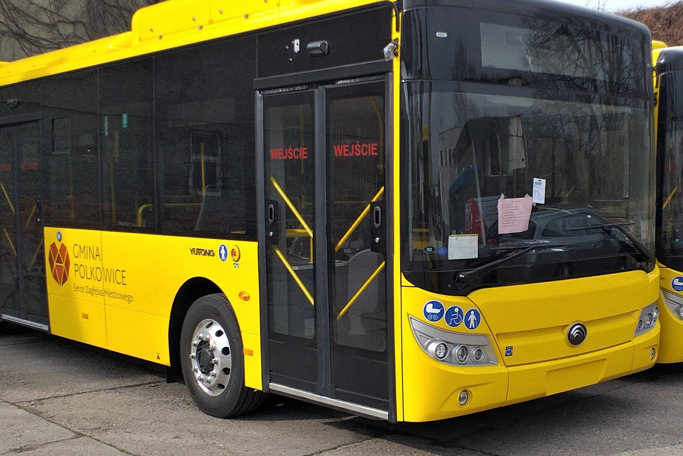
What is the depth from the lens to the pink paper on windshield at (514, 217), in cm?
534.0
